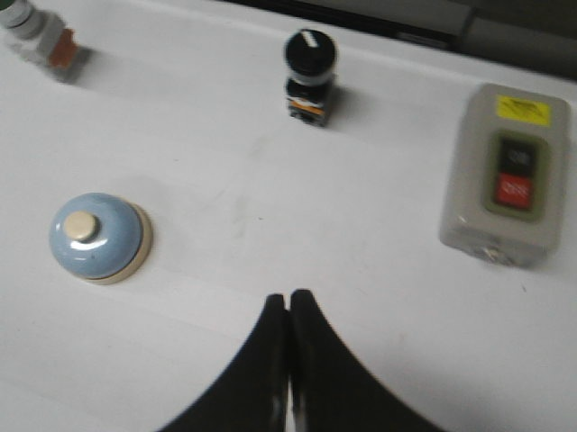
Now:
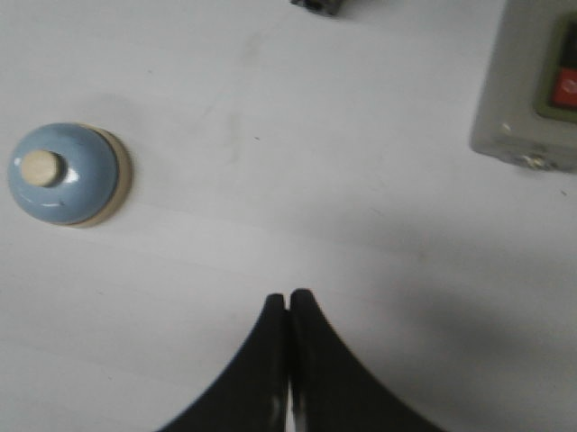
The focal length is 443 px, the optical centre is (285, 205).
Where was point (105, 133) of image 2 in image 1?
[134, 205]
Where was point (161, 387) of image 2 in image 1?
out of view
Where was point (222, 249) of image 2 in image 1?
[220, 312]
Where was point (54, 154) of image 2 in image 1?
[93, 216]
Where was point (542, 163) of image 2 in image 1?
[497, 255]
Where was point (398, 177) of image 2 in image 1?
[378, 260]
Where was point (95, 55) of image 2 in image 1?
[137, 145]
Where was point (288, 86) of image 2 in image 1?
[290, 180]
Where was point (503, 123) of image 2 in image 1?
[460, 216]
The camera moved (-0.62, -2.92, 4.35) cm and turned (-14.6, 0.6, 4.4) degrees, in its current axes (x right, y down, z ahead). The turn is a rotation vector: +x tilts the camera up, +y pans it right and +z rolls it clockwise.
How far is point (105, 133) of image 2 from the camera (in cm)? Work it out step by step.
In image 1: (134, 205)
Lens distortion: small
Corrected for the turn = (134, 205) rotated by (14.6, -0.6, -4.4) degrees = (120, 102)
Parallax in y = 102 − 133 = -31 px
Pixels from centre = 102 − 205 = -103 px
Depth = (focal length × move down − pixels from centre × move ahead) / parallax = (443 × (-2.92) − (-103) × 4.35) / (-31) = (-1293.56 − (-448.05)) / (-31) = -845.51 / (-31) = 27.3 cm
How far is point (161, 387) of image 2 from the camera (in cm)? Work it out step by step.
In image 1: out of view, so can't triangulate
Depth ≈ 27.1 cm
